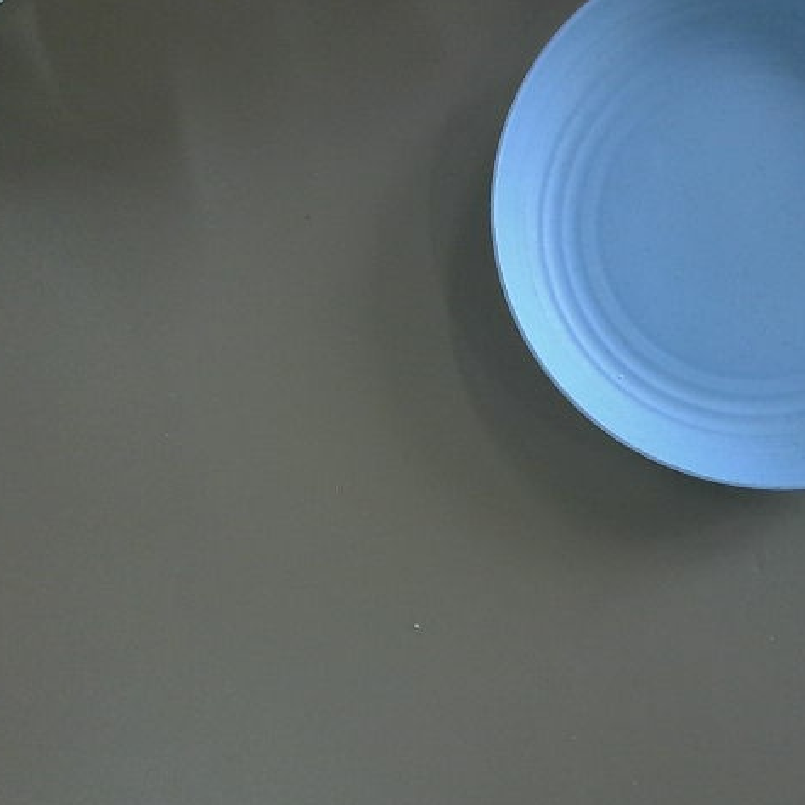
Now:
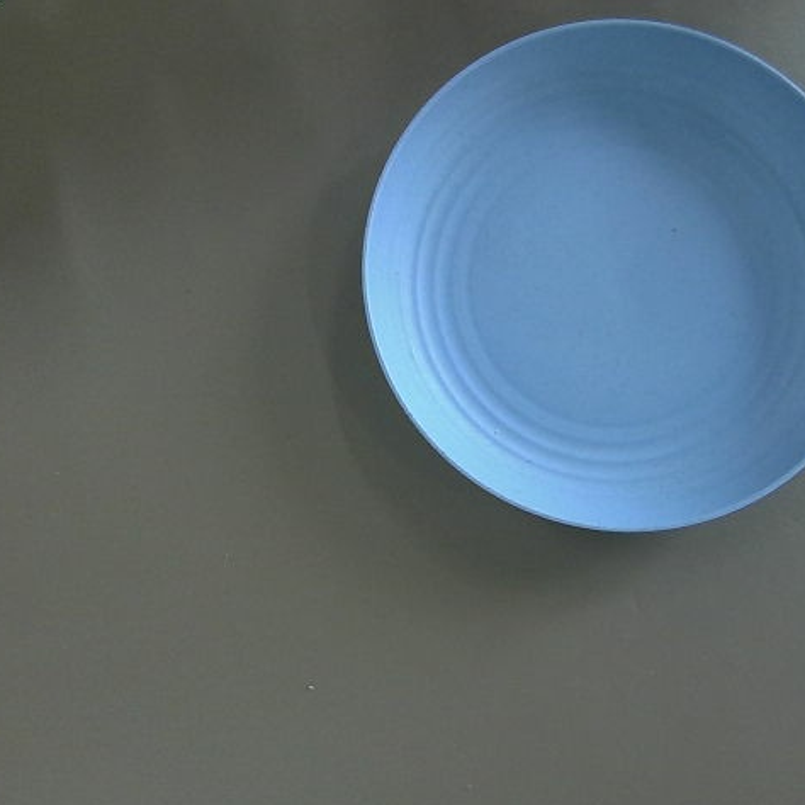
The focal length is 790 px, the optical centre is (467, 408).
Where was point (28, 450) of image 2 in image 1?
[142, 372]
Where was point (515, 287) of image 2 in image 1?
[647, 225]
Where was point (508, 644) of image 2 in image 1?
[620, 598]
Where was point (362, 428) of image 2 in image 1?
[478, 367]
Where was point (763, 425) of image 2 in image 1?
out of view
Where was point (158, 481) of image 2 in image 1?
[270, 410]
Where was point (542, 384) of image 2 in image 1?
[671, 329]
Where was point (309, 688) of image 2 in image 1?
[414, 628]
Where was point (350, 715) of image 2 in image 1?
[454, 658]
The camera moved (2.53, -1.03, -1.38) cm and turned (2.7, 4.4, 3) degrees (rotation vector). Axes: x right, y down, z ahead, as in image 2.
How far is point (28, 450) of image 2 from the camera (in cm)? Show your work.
Match in image 1: (142, 372)
Lens distortion: small
Corrected for the turn = (142, 372) rotated by (-2.7, -4.4, -3) degrees = (68, 428)
Disparity in x = 68 - 28 = 40 px
Pixels from centre = 68 - 467 = -399 px
Depth = (focal length * move right - pixels from centre * move ahead) / disparity = (790 * 2.53 - (-399) * (-1.38)) / 40 = (1998.7 - 550.62) / 40 = 1448.08 / 40 = 36.2 cm
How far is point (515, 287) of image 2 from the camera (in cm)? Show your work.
Match in image 1: (647, 225)
Lens distortion: small
Corrected for the turn = (647, 225) rotated by (-2.7, -4.4, -3) degrees = (574, 259)
Disparity in x = 574 - 515 = 59 px
Pixels from centre = 574 - 467 = 107 px
Depth = (focal length * move right - pixels from centre * move ahead) / disparity = (790 * 2.53 - 107 * (-1.38)) / 59 = (1998.7 - (-147.66)) / 59 = 2146.36 / 59 = 36.4 cm
